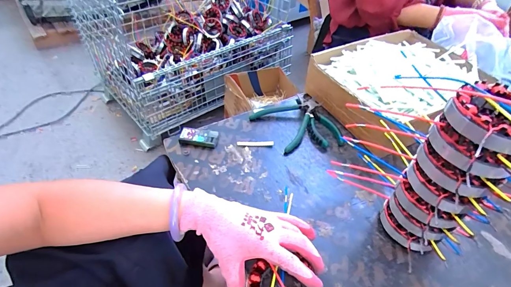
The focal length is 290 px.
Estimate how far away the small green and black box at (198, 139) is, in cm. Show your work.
Opposite edges: (180, 134), (218, 140)
Real span ~ 7.2 cm
Span in the image = sqrt((218 - 180)**2 + (140 - 134)**2) = 38 px
Depth = focal length * real span / span in the image = 290 * 7.2 / 38 = 54.9 cm
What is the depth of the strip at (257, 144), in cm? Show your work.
Opposite edges: (236, 144), (273, 143)
Real span ~ 7.0 cm
Span in the image = sqrt((273 - 236)**2 + (144 - 143)**2) = 37 px
Depth = focal length * real span / span in the image = 290 * 7.0 / 37 = 54.9 cm
